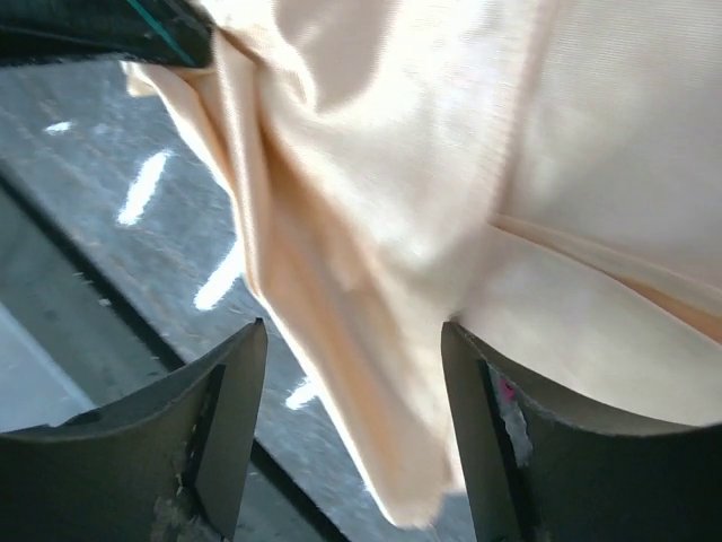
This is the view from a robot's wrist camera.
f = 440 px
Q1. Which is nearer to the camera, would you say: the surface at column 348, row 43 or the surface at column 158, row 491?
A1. surface at column 158, row 491

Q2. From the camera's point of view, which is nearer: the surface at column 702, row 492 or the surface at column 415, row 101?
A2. surface at column 702, row 492

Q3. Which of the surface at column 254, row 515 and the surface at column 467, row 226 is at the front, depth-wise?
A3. surface at column 467, row 226

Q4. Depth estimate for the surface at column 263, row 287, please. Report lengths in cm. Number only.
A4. 16.7

